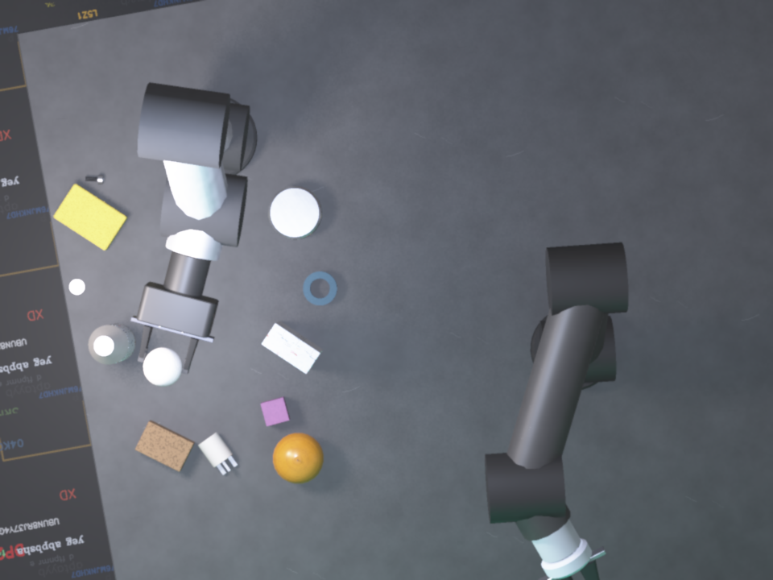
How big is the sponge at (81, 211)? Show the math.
Physical size ~ 10.0 cm
Edges: (63, 199), (116, 233)
Size in the image = sqrt((116 - 63)**2 + (233 - 199)**2) = 63 px
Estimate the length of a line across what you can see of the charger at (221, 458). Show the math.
Physical size ~ 6.2 cm
Edges: (207, 438), (229, 470)
Size in the image = sqrt((229 - 207)**2 + (470 - 438)**2) = 39 px
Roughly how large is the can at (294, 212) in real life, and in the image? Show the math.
Physical size ~ 8.4 cm
Edges: (268, 212), (321, 212)
Size in the image = 321 - 268 = 53 px
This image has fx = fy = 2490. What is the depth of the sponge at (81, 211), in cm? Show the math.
Distance = focal length * physical size / size in the image = 2490 * 10.0 / 63 = 395.2 cm
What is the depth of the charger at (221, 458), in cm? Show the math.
Distance = focal length * physical size / size in the image = 2490 * 6.2 / 39 = 395.8 cm
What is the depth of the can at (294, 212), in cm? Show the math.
Distance = focal length * physical size / size in the image = 2490 * 8.4 / 53 = 394.6 cm
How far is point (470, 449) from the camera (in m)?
3.986
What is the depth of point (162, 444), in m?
3.950
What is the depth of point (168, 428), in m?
3.982
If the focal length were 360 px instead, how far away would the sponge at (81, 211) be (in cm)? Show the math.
Distance = focal length * physical size / size in the image = 360 * 10.0 / 63 = 57.1 cm
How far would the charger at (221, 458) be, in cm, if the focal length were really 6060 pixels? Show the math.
Distance = focal length * physical size / size in the image = 6060 * 6.2 / 39 = 963.4 cm
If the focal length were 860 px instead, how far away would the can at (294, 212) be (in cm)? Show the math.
Distance = focal length * physical size / size in the image = 860 * 8.4 / 53 = 136.3 cm
